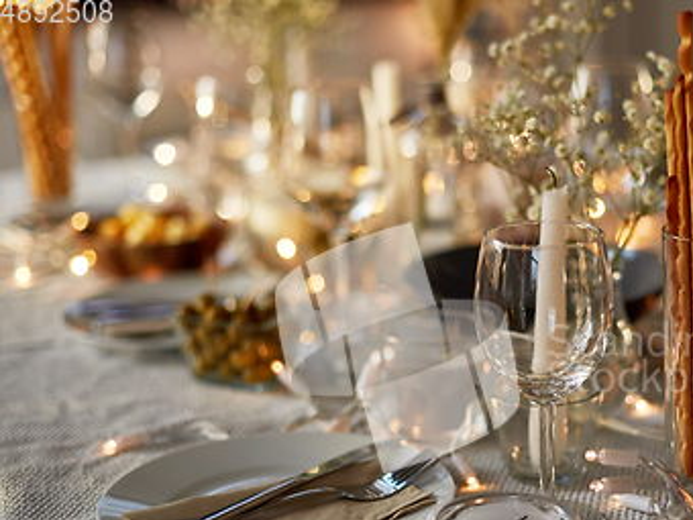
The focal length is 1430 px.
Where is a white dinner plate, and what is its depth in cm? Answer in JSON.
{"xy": [255, 470], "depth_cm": 94.5}
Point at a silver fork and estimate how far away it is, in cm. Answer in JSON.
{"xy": [327, 494], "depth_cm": 87.2}
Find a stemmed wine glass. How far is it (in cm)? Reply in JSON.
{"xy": [553, 329], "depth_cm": 82.4}
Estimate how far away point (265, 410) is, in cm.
109.9
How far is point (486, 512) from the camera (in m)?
0.802
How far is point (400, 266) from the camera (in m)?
1.110
